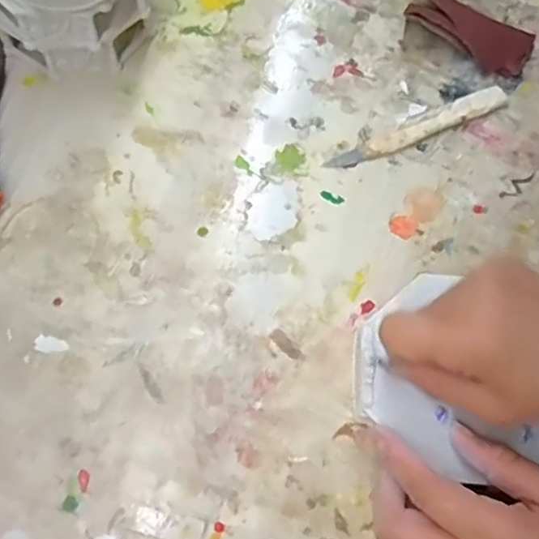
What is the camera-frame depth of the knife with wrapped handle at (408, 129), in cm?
44.6
